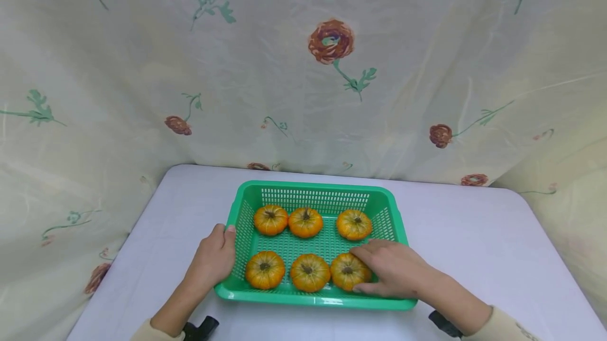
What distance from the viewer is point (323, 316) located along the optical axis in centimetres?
46.6

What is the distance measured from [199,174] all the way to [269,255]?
350 mm

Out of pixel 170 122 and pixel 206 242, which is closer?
pixel 206 242

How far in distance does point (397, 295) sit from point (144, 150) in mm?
631

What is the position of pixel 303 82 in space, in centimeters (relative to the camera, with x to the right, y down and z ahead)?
(1.5, -17.6, 44.3)

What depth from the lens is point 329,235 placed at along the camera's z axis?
1.869 ft

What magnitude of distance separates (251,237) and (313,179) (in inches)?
9.98

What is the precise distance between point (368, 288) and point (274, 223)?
229 mm

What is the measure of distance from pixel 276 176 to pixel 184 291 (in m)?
0.40

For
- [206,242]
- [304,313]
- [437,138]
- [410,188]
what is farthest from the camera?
[410,188]

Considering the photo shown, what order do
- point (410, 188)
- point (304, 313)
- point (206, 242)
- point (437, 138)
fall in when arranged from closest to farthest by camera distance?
point (206, 242), point (304, 313), point (437, 138), point (410, 188)

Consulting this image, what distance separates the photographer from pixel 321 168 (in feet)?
2.25

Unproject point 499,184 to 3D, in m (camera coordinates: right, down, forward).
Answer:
(0.569, 0.046, 0.674)

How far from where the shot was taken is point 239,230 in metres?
0.50

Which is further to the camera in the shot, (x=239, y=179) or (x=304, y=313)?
(x=239, y=179)

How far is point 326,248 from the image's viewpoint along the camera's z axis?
21.74 inches

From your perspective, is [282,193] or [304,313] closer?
[304,313]

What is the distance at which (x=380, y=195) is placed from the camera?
0.55 m

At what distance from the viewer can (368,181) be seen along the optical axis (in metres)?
0.69

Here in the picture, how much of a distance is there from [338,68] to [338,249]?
421 millimetres

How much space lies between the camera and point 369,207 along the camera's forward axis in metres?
0.57

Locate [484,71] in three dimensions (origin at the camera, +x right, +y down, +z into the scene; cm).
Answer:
(31.5, -18.3, 40.3)

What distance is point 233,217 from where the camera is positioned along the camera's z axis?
48.9cm
